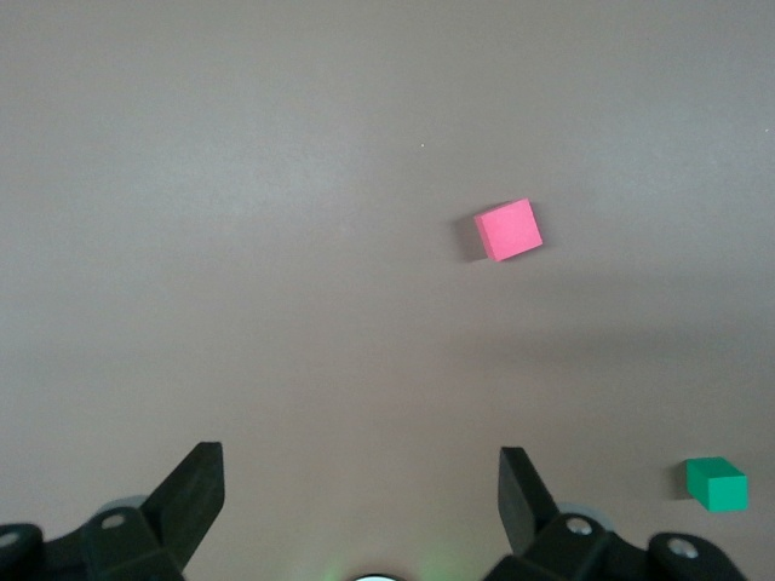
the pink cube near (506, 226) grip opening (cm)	7
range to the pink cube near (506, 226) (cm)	57
